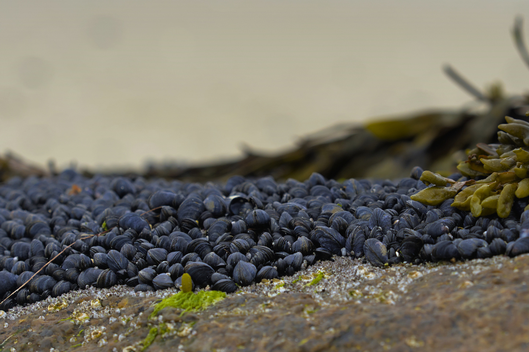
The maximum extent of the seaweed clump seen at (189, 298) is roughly 60 mm.
